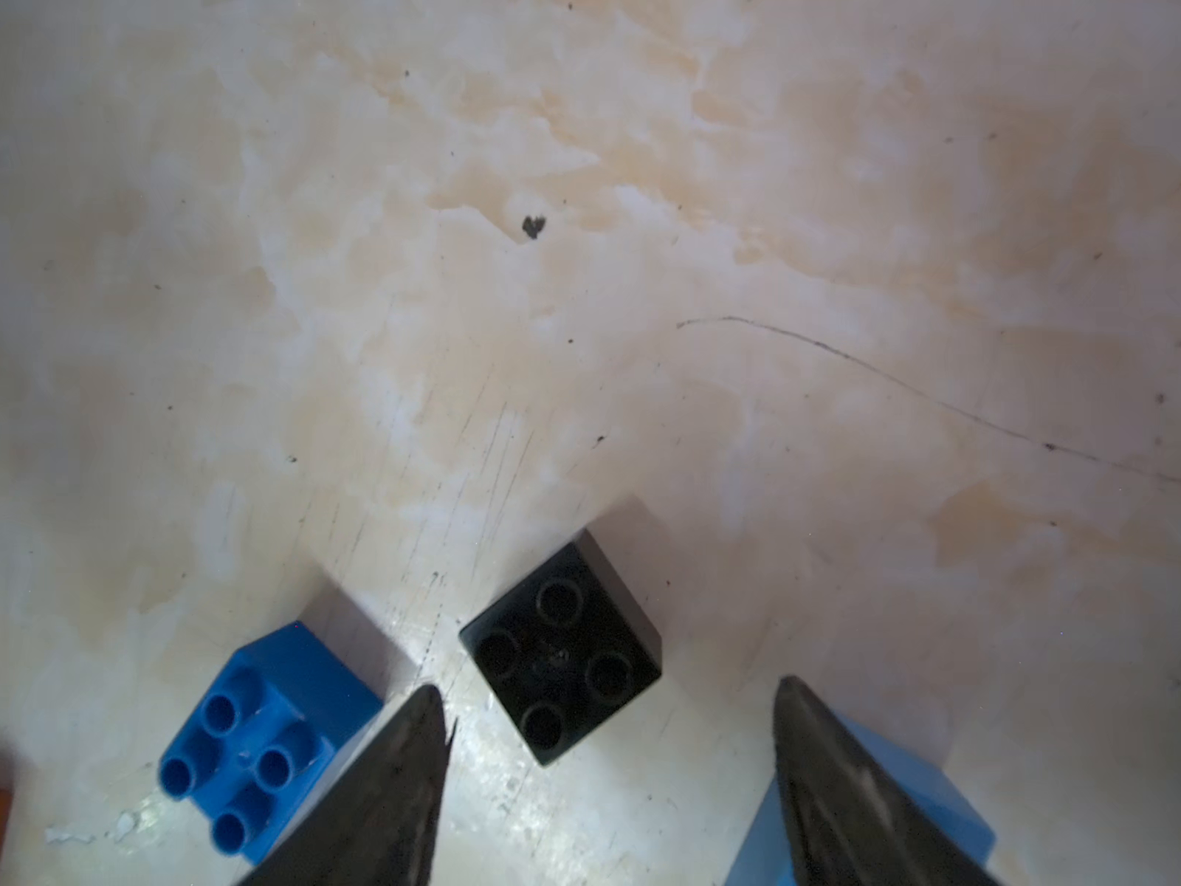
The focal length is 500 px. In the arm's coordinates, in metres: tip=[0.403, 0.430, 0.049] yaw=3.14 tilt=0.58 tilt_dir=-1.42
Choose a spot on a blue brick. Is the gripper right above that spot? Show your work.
Blue brick: at (286, 706)
Spot straight below the gripper: (612, 704)
Offset right in the picture ≈ -0.072 m
Offset up in the picture ≈ -0.005 m
Picture right, in the arm's axes = (cos(yaw), sin(yaw)) = (cos(3.14), sin(3.14)) = (-1.000, 0.002)
Picture up, in the arm's axes = (-sin(yaw), cos(yaw)) = (-0.002, -1.000)
Move = offset right × picture right + offset up × picture up = -0.072 × (-1.000, 0.002) + (-0.005) × (-0.002, -1.000) = (0.072, 0.005) m
New position = tip + move = (0.403, 0.430) + (0.072, 0.005) = (0.475, 0.435) m
Length of the move = √(0.072² + 0.005²) = 0.072 m
Lined up (within 0.02 m)? 0.072 ≥ 0.02, so no
